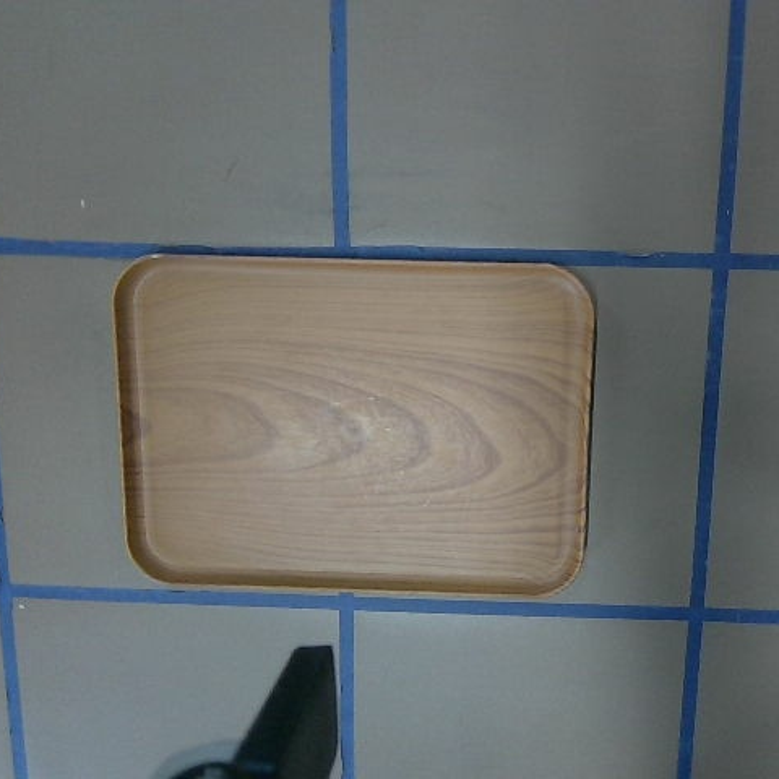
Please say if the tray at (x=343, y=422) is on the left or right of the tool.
left
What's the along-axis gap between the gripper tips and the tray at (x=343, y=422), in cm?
approx. 35 centimetres
